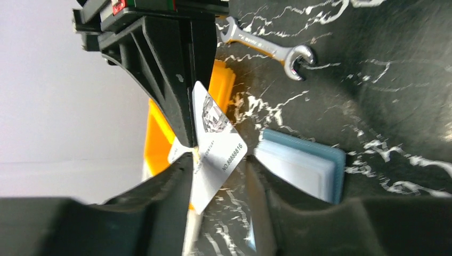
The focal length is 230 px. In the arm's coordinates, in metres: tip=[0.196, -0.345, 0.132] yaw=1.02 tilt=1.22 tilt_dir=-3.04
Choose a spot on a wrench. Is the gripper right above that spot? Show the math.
Wrench: at (288, 55)
Going straight down, the gripper lands at: (218, 157)
Error right in the picture ≈ -0.047 m, after correcting for the viewing angle (in raw pixels, the point is right of the landing spot)
Error up in the picture ≈ 0.094 m
Picture right, in the arm's axes = (cos(yaw), sin(yaw)) = (cos(1.02), sin(1.02)) = (0.523, 0.852)
Picture up, in the arm's axes = (-sin(yaw), cos(yaw)) = (-0.852, 0.523)
Move = error right · picture right + error up · picture up = -0.047 · (0.523, 0.852) + 0.094 · (-0.852, 0.523) = (-0.105, 0.009) m
Target = tip + move = (0.196, -0.345) + (-0.105, 0.009) = (0.091, -0.336) m
Distance to move = √((-0.105)² + 0.009²) = 0.105 m
Lined up (within 0.02 m)? 0.105 ≥ 0.02, so no
